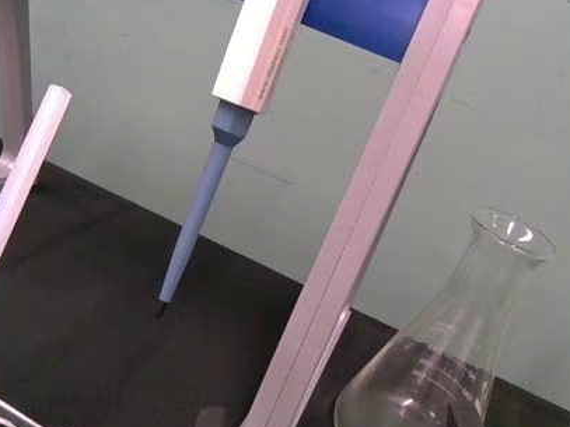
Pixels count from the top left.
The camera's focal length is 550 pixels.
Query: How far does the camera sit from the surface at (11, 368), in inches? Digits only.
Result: 11
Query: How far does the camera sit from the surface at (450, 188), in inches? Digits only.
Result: 25
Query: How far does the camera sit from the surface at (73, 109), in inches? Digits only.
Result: 32
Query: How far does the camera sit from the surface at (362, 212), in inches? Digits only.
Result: 10
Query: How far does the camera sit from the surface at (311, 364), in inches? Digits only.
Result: 10
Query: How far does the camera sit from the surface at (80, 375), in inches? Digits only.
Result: 12
